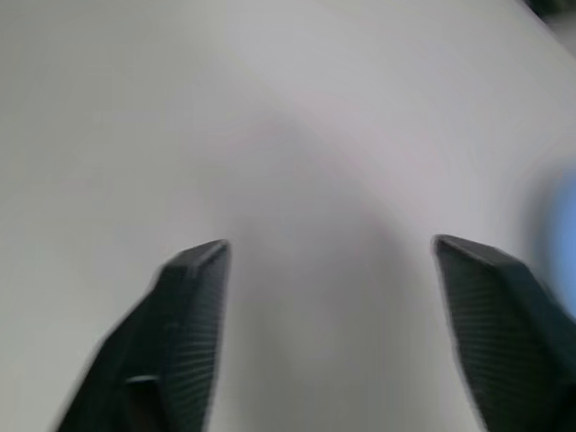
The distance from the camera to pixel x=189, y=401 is 6.8 cm.
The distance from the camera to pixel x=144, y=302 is 6.9 cm.
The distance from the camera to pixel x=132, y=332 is 6.4 cm.
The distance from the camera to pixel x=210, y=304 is 8.1 cm.
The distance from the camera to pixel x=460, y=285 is 8.7 cm.
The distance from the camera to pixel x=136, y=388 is 5.9 cm.
